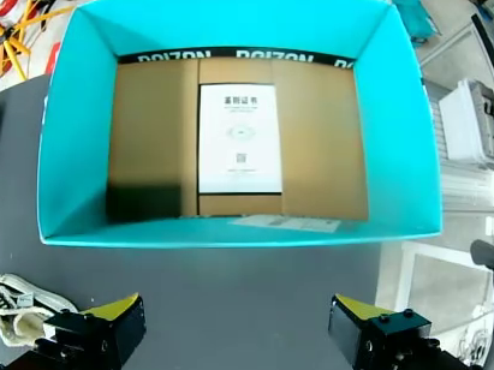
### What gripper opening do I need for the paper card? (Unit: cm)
11.3

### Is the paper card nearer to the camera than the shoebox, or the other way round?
shoebox

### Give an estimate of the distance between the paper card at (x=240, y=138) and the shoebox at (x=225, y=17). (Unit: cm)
17.2

